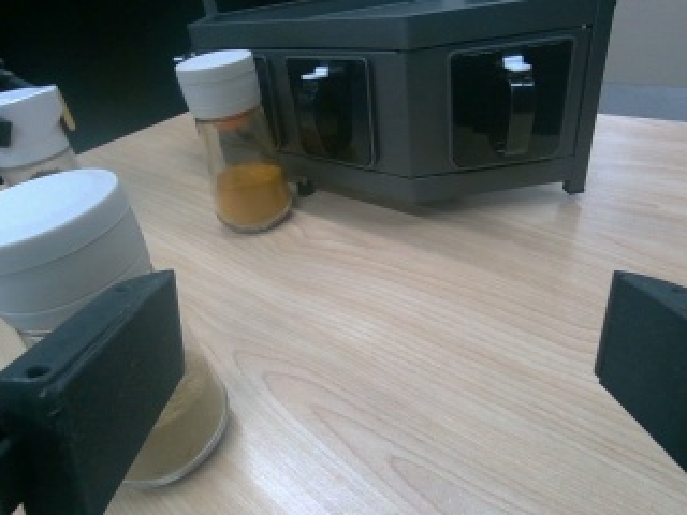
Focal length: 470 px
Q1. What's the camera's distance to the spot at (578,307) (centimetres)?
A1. ~26.1 centimetres.

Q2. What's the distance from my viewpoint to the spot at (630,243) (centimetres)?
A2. ~30.2 centimetres.

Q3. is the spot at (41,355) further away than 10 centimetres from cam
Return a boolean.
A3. False

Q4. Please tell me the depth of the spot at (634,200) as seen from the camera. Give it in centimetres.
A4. ~34.5 centimetres.

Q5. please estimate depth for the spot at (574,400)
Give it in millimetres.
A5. ~212 millimetres.

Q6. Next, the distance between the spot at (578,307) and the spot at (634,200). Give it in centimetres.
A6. ~13.9 centimetres.

